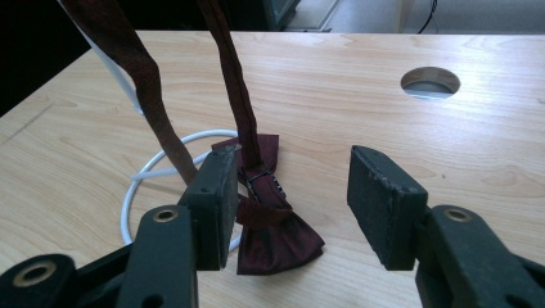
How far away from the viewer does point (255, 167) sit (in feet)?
0.640

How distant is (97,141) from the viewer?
32.2 cm

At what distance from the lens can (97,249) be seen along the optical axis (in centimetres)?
22.6

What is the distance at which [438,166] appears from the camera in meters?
0.205

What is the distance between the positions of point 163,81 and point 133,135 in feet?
0.322

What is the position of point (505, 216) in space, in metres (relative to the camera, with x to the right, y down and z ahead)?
(0.146, 0.039, 0.173)

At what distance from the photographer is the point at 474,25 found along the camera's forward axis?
133.2 centimetres

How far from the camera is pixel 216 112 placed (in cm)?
30.4

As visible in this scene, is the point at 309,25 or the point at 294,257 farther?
the point at 309,25

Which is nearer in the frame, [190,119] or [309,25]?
[190,119]

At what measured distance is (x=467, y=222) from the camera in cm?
6.5

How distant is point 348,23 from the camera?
5.264 feet

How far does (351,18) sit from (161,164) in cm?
169.1

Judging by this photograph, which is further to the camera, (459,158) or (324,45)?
(324,45)

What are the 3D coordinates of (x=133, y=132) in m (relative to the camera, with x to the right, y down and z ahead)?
(-0.158, -0.024, 0.316)

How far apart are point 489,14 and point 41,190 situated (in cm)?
183.3

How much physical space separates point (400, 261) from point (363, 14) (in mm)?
1841

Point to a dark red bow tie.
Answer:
(276,238)
